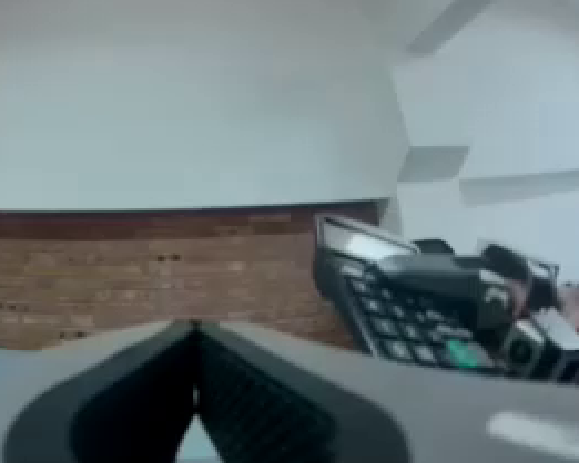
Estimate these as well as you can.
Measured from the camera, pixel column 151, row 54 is 1.36 m away.
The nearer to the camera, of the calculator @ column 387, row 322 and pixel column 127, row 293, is the calculator @ column 387, row 322.
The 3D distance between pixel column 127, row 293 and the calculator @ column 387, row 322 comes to 1.45 m.
